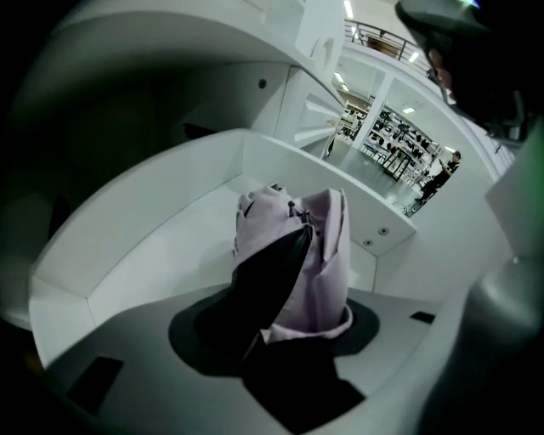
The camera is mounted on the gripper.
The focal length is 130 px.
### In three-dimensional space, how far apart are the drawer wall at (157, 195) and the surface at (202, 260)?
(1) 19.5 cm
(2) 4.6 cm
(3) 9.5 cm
(3) 9.5 cm

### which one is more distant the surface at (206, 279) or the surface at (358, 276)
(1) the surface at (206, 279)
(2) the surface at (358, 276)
(2) the surface at (358, 276)

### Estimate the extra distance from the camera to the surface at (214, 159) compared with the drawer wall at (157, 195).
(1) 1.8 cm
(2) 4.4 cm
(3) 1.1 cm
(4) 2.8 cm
(2) 4.4 cm

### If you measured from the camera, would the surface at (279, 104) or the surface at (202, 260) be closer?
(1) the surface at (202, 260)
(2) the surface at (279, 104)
(1) the surface at (202, 260)

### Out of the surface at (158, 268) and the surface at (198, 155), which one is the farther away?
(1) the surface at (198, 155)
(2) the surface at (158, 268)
(1) the surface at (198, 155)

